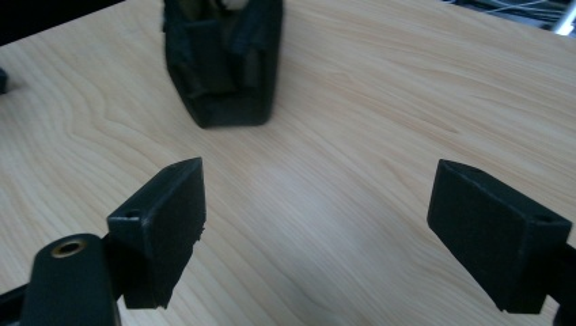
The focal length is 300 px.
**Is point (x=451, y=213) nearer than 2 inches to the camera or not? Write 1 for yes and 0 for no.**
0

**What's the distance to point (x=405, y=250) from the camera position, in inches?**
6.2 inches.

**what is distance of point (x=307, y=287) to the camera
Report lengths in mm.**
149 millimeters.

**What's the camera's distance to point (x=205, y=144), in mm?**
214 millimeters.

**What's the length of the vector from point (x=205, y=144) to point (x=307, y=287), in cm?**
12.2 centimeters.

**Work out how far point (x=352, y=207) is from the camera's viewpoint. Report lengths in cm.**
17.6 centimeters.

